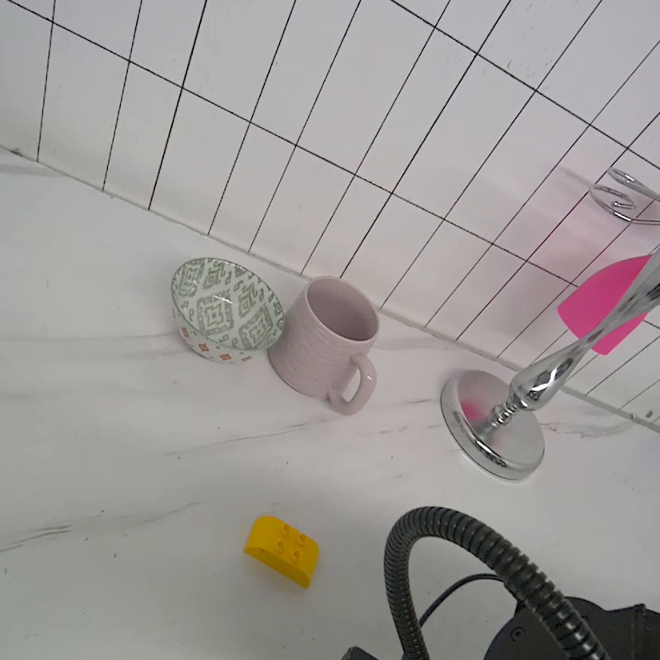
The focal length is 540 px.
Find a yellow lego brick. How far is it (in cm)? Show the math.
Pixel: (278, 543)
Edges: (252, 530), (314, 566)
Span in the image = sqrt((314 - 252)**2 + (566 - 530)**2) = 72 px
True span ~ 6.0 cm
Depth = focal length * true span / span in the image = 540 * 6.0 / 72 = 45.0 cm
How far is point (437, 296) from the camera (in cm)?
72.7
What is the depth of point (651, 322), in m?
0.750
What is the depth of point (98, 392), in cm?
47.2
